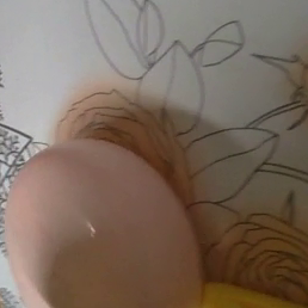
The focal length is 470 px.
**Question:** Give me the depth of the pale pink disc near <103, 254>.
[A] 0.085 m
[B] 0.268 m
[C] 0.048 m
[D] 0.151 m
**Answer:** A

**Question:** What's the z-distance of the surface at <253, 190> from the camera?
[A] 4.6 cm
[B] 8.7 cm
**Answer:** B

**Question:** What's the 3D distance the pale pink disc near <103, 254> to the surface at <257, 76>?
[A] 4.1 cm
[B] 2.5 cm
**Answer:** A

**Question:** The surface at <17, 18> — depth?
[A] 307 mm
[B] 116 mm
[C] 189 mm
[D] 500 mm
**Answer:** B

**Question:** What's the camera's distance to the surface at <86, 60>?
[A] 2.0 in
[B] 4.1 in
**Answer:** B

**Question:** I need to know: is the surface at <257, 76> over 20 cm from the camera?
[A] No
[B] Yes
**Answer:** A

